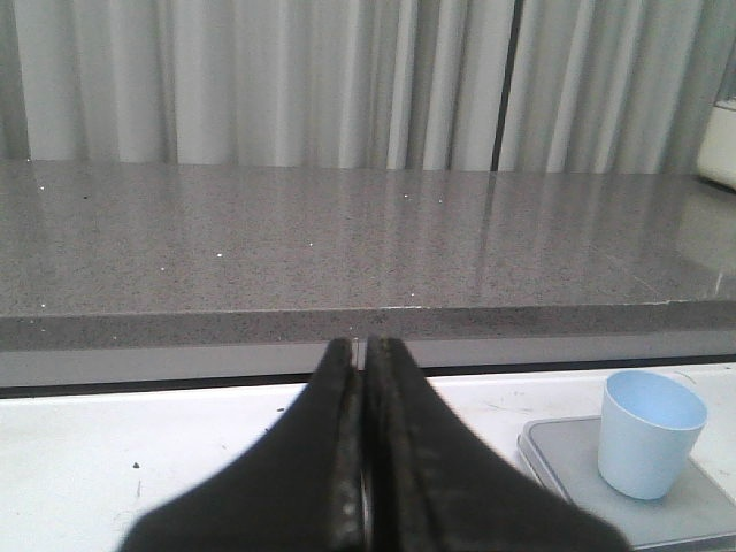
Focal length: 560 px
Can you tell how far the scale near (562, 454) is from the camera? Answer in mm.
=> 506 mm, roughly.
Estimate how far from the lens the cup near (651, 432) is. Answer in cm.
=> I'd say 42.9 cm.
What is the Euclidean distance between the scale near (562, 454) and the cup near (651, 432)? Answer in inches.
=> Approximately 3.9 in.
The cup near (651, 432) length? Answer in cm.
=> About 10.2 cm.
